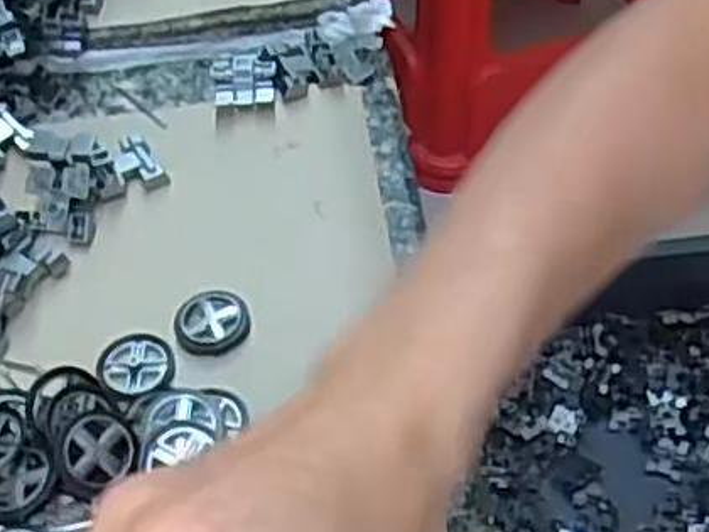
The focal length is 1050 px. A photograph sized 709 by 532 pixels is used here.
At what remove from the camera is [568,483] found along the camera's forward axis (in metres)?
0.984

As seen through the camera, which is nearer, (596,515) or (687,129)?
(687,129)

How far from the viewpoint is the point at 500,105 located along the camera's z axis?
4.367 feet

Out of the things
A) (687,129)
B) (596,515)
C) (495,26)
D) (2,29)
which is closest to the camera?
(687,129)

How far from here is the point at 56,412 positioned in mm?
347

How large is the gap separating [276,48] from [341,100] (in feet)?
0.162

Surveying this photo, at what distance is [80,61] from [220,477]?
32.7cm

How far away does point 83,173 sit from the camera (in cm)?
42.8

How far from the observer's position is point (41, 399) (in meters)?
0.352

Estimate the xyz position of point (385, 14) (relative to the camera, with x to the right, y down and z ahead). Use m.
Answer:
(0.015, -0.118, 0.489)

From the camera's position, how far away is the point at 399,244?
41.6 cm

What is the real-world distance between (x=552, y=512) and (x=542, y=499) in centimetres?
1.5

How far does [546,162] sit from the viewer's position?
0.300 m

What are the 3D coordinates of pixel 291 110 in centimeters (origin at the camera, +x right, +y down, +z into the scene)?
(-2.8, -7.0, 46.6)

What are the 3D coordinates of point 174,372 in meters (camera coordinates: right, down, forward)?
(-0.065, 0.038, 0.376)

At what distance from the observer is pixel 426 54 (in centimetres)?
128.9

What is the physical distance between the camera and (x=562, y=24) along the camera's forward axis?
157.8cm

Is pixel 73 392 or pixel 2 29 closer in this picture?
pixel 73 392

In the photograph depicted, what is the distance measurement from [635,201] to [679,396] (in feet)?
2.493

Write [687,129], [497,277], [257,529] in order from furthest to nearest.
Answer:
[687,129] > [497,277] > [257,529]

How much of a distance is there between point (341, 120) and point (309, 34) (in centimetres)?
4.7

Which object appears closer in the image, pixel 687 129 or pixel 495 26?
pixel 687 129

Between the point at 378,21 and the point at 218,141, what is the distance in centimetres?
9.8
